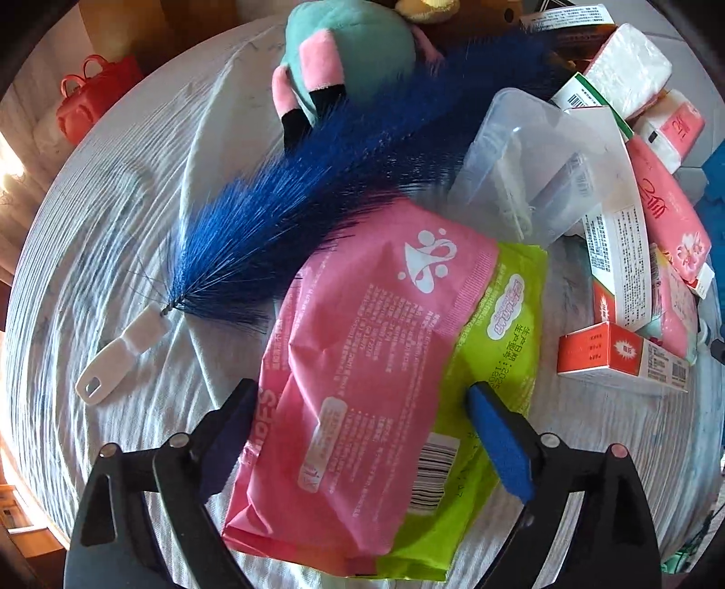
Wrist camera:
<question>Give the depth of the pink wipes pack at pixel x=363, y=363 relative to the camera. No need to be exact.</question>
<answer>Approximately 4 inches.</answer>
<question>please estimate depth for pixel x=166, y=315
No need to be exact.</question>
<answer>Approximately 4 inches.</answer>
<question>How much extra distance from the camera does pixel x=582, y=425 have compared with pixel x=342, y=424? No need to be exact.</question>
<answer>Approximately 1 inch.</answer>
